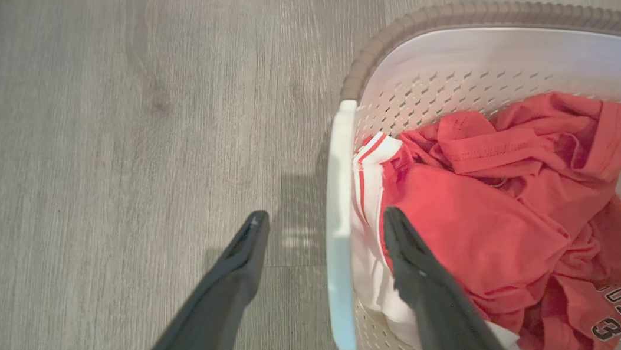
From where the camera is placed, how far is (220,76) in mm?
318

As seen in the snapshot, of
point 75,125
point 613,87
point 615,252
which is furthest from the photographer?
point 75,125

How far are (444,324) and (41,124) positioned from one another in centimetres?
41.3

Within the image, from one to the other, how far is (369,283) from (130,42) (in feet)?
1.16

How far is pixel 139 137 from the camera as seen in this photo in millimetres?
306

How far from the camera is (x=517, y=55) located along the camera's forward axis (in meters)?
0.18

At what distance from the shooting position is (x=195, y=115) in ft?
1.01

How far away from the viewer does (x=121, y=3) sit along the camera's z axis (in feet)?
1.12

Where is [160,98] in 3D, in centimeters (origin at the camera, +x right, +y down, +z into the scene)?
(-15.7, -8.1, 31.5)

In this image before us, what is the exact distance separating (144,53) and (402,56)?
29.1 cm

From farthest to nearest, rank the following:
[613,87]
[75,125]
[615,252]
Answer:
1. [75,125]
2. [615,252]
3. [613,87]

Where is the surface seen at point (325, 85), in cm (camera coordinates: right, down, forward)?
(1.7, -9.6, 31.3)

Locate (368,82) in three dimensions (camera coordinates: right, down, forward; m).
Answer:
(0.032, -0.051, 0.157)

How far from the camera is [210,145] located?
30.1 cm

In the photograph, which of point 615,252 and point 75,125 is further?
point 75,125

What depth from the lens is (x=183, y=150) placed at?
30.0cm

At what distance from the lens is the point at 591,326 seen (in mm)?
193

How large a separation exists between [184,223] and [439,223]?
9.12 inches

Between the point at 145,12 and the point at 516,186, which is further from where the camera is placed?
the point at 145,12

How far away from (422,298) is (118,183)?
0.31 m

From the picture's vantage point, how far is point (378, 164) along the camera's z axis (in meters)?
0.23

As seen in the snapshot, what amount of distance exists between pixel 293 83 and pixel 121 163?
191 mm

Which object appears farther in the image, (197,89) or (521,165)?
(197,89)
